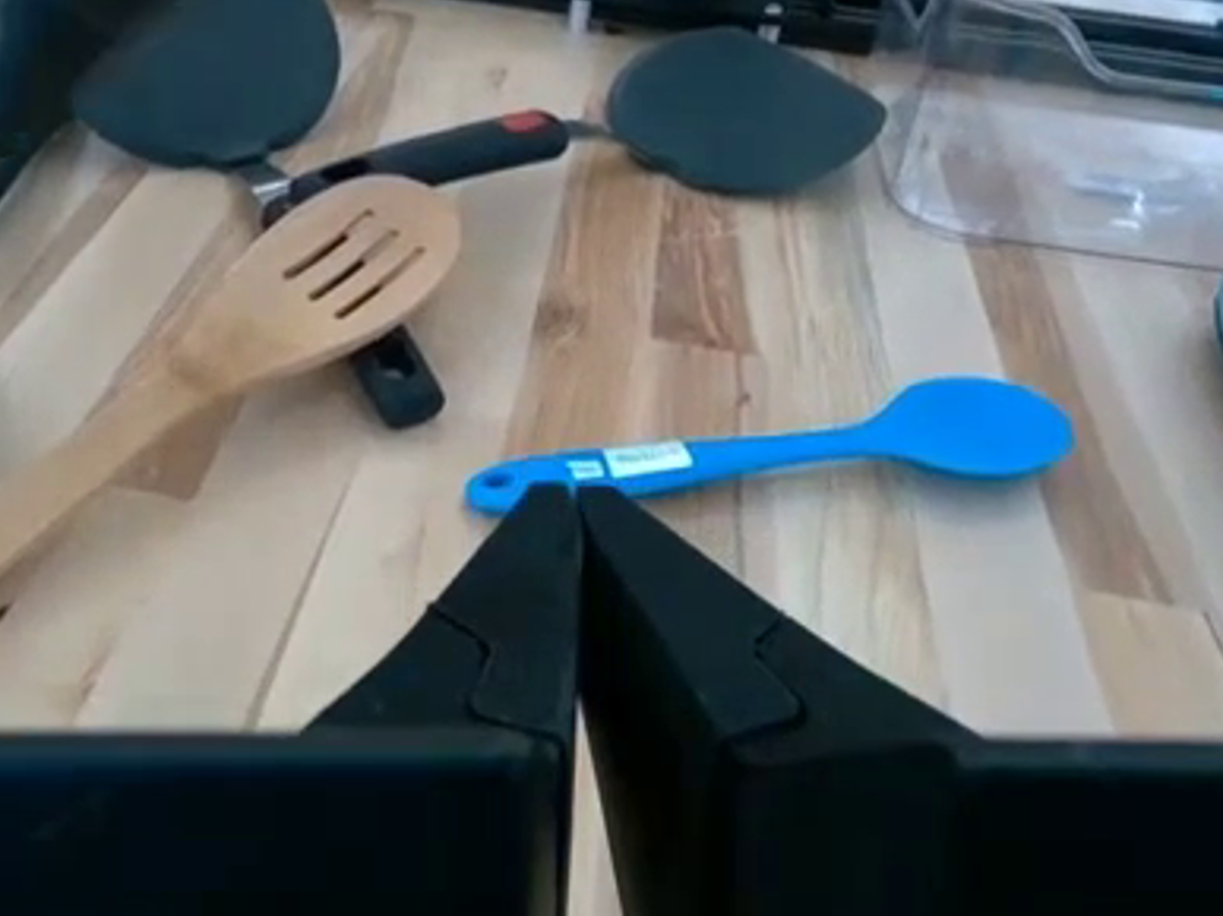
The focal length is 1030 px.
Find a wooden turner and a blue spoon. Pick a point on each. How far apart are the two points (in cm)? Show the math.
Wooden turner: at (346, 266), depth ≈ 35.4 cm
Blue spoon: at (971, 427), depth ≈ 33.6 cm
Offset in the image plane ≈ 21.4 cm
Depth offset = 35.4 - 33.6 = 1.8 cm
Total distance = sqrt(offset in the image plane^2 + depth offset^2) = sqrt(21.4^2 + 1.8^2) = 21.5 cm
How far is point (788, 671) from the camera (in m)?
0.064
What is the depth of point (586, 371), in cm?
36.2
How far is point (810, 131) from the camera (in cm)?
47.4
